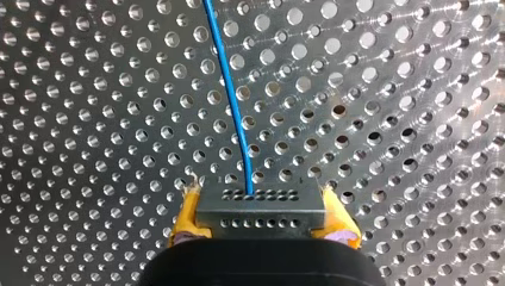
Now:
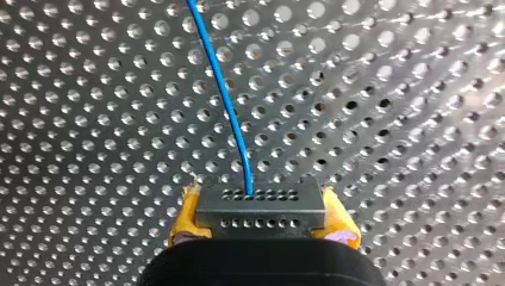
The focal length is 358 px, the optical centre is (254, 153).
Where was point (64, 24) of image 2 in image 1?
[72, 42]
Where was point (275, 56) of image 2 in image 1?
[290, 60]
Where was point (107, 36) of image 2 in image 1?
[116, 51]
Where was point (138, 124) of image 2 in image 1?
[152, 140]
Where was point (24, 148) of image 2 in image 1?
[34, 173]
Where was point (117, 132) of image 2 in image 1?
[130, 151]
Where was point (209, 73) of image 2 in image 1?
[222, 82]
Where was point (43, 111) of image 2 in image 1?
[53, 133]
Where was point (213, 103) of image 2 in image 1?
[228, 112]
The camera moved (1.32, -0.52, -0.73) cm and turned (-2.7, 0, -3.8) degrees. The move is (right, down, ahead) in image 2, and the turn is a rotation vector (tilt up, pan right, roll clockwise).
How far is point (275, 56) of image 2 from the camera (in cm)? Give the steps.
Same point in image 1: (290, 60)
Lens distortion: small
With the camera's turn undone = (290, 60) rotated by (2.7, 0, 3.8) degrees = (297, 44)
Disparity in x = 297 − 275 = 22 px
Pixels from centre = 297 − 254 = 43 px
Depth = (focal length × move right − pixels from centre × move ahead) ÷ disparity = (358 × 1.32 − 43 × (-0.73)) ÷ 22 = (472.56 − (-31.39)) ÷ 22 = 503.95 ÷ 22 = 22.9 cm
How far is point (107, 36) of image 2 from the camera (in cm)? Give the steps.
Same point in image 1: (116, 51)
Lens distortion: small
With the camera's turn undone = (116, 51) rotated by (2.7, 0, 3.8) degrees = (122, 23)
Disparity in x = 122 − 107 = 15 px
Pixels from centre = 122 − 254 = -132 px
Depth = (focal length × move right − pixels from centre × move ahead) ÷ disparity = (358 × 1.32 − (-132) × (-0.73)) ÷ 15 = (472.56 − 96.36) ÷ 15 = 376.2 ÷ 15 = 25.1 cm
